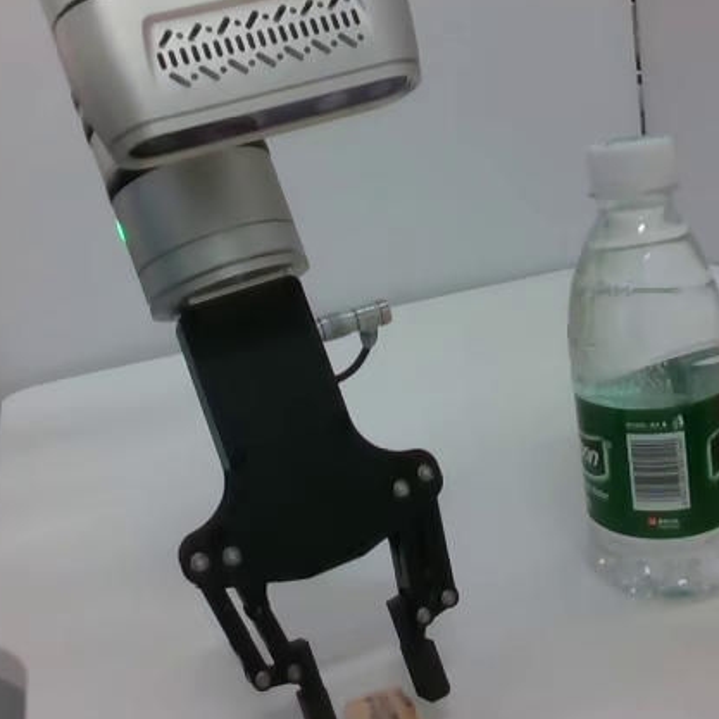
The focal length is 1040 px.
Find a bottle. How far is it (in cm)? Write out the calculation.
Location: (652, 397)
Edge pixels: (633, 141), (665, 595)
Apparent size = √((665 − 633)² + (595 − 141)²) = 455 px
Physical size ≈ 17.6 cm
Distance = focal length × physical size / apparent size = 1040 × 17.6 / 455 = 40.2 cm
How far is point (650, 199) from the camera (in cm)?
38.3
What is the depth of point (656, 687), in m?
0.361
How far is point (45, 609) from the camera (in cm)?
47.8
